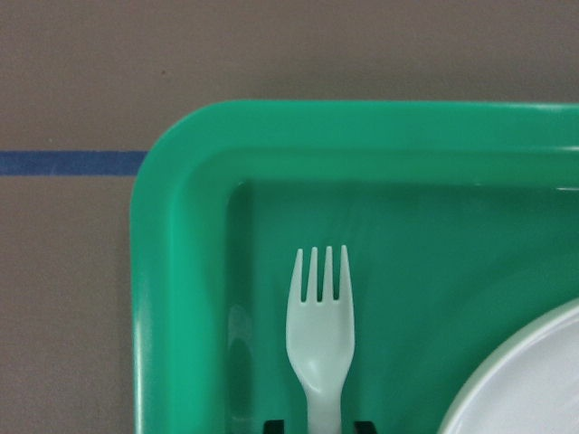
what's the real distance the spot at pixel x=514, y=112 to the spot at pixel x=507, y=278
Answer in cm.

6.8 cm

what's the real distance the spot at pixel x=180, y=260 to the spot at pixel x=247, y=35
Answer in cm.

8.6 cm

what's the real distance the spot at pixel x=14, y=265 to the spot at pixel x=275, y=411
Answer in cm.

12.3 cm

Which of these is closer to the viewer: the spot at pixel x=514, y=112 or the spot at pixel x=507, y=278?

The spot at pixel x=514, y=112

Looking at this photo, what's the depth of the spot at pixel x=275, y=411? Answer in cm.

16.8 cm

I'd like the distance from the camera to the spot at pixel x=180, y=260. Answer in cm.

13.9 cm

